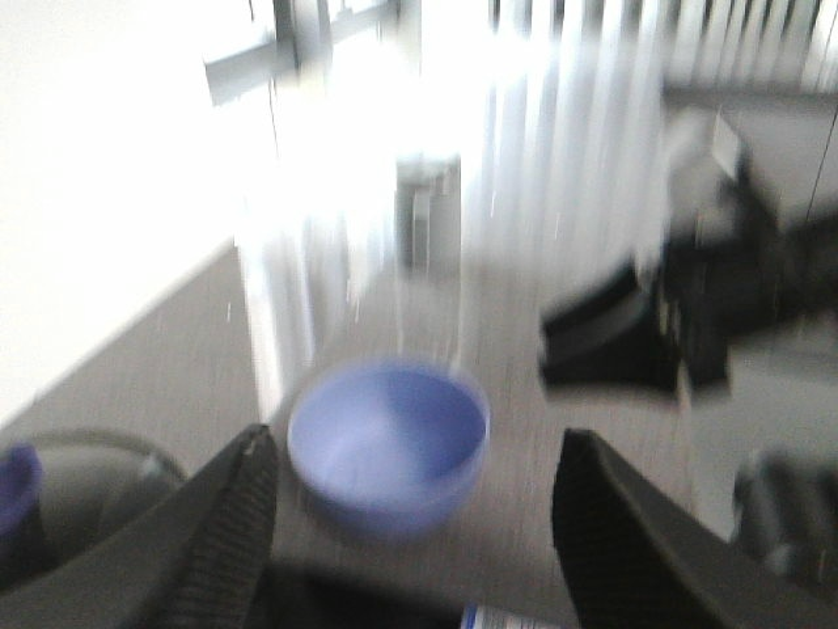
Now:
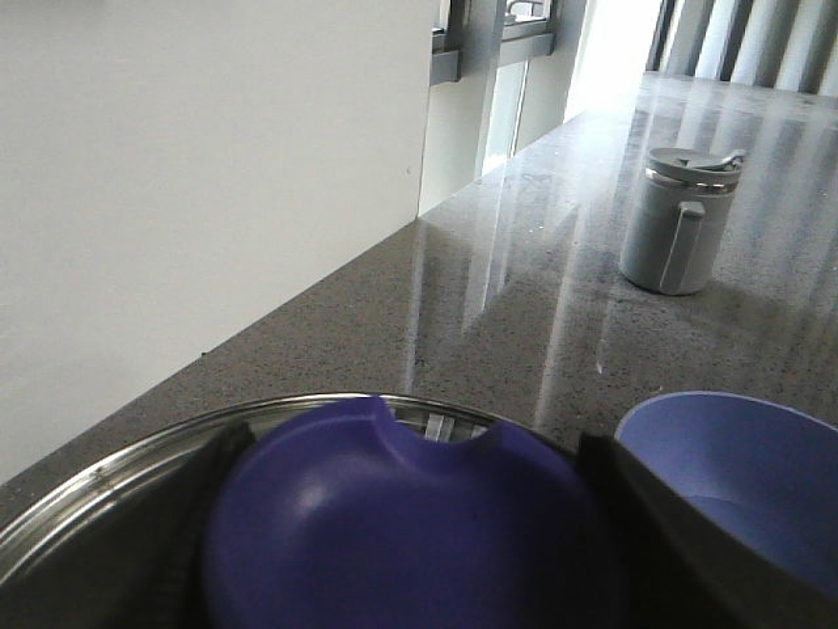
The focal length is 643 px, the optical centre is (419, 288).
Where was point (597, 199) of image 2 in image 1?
hidden
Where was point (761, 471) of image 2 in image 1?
[433, 401]
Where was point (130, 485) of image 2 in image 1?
out of view
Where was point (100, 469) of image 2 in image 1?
out of view
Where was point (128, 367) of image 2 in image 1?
out of view
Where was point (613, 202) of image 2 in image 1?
hidden
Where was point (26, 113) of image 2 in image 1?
out of view
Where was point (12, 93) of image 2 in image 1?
out of view
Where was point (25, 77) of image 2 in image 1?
out of view
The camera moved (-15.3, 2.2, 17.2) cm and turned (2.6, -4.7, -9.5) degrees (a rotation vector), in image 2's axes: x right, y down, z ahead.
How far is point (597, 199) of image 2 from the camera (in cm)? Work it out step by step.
In image 1: hidden, so can't triangulate
Depth: about 85.1 cm
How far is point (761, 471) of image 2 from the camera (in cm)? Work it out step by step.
In image 1: (433, 401)
Lens distortion: small
Corrected for the turn = (433, 401) rotated by (-2.6, 4.7, 9.5) degrees = (465, 437)
Parallax in x = 465 - 761 = -296 px
Pixels from centre = 465 - 419 = 46 px
Depth = (focal length * move right - pixels from centre * move ahead) / parallax = (643 * (-15.3) - 46 * 17.2) / (-296) = (-9837.9 - 791.2) / (-296) = -10629.1 / (-296) = 35.9 cm
